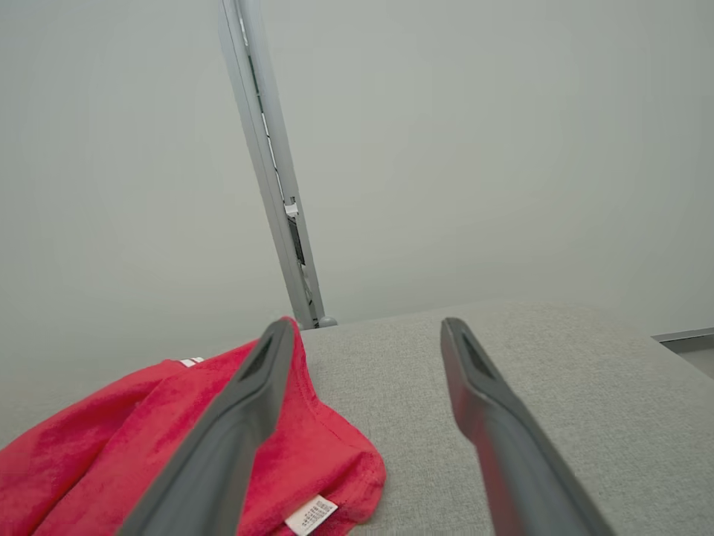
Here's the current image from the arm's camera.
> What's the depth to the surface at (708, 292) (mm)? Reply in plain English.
The surface at (708, 292) lies at roughly 797 mm from the camera.
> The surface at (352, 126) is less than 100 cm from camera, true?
yes
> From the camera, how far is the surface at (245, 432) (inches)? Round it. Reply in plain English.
The surface at (245, 432) appears at a camera distance of 3 in.
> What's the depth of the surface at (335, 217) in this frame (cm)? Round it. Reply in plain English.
The surface at (335, 217) is at a depth of 73 cm.
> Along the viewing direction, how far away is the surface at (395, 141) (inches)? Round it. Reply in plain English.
Measured from the camera, the surface at (395, 141) is 27 in away.
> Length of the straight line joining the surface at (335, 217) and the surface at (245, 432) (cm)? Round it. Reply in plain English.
From the surface at (335, 217) to the surface at (245, 432) it is 67 cm.
